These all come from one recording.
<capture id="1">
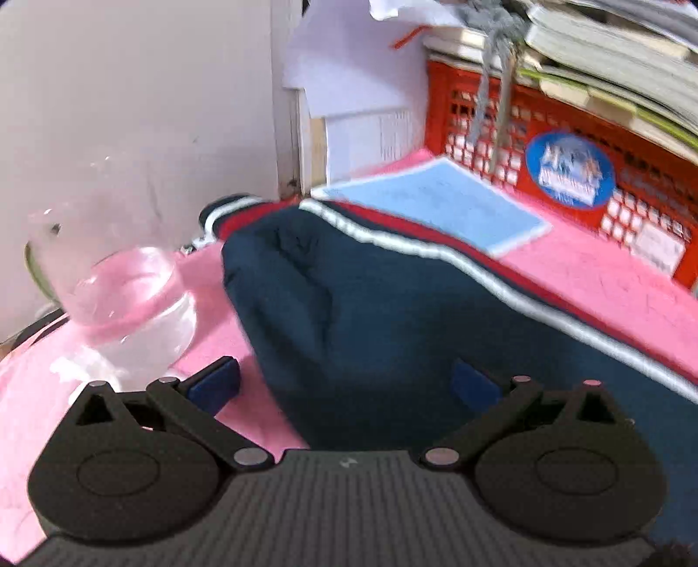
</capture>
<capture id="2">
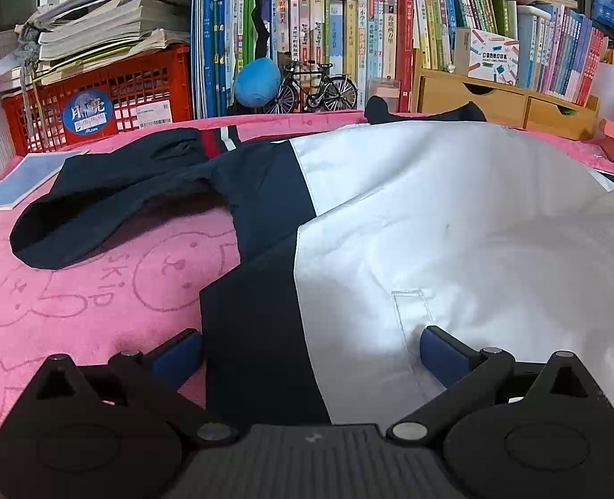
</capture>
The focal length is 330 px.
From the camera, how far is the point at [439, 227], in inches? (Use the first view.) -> 9.6
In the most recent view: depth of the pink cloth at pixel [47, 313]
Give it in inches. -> 6.1
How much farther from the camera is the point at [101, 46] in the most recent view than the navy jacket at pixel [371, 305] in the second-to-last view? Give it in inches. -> 6.3
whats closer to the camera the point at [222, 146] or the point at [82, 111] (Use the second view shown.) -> point at [222, 146]
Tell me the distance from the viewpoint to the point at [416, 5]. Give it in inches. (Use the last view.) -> 17.5
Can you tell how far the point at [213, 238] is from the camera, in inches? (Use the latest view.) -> 8.5
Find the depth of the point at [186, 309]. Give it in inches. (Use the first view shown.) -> 6.1
